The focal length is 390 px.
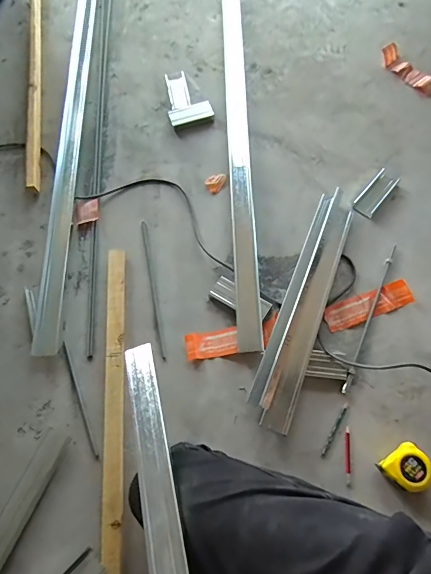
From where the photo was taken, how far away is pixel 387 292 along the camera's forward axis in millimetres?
779

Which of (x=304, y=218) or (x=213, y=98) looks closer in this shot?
(x=304, y=218)

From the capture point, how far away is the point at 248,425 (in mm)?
709

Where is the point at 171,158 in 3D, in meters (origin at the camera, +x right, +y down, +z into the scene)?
(-0.105, -0.307, 0.922)

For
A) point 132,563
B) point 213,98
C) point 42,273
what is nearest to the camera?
point 132,563

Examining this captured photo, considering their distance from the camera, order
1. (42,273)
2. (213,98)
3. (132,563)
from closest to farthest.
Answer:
(132,563)
(42,273)
(213,98)

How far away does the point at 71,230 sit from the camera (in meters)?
0.853

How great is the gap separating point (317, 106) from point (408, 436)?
2.564 ft

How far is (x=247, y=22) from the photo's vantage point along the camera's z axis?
1032 millimetres

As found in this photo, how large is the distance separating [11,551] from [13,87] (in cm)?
103.8

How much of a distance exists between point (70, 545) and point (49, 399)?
9.62 inches

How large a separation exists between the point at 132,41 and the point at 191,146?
1.250 feet

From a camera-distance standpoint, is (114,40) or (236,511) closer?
(236,511)

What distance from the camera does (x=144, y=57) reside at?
1021 mm

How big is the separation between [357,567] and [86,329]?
59.4 centimetres

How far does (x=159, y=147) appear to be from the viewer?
0.934 meters

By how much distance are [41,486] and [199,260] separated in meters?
0.509

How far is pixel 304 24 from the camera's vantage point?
1048 mm

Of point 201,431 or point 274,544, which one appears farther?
point 201,431

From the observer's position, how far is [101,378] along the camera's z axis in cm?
74.3

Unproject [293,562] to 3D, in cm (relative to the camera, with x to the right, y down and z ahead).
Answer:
(8.6, 30.4, 42.5)

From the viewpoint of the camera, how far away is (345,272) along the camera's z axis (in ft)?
2.622

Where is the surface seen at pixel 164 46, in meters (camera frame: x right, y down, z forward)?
(-0.136, -0.646, 1.033)
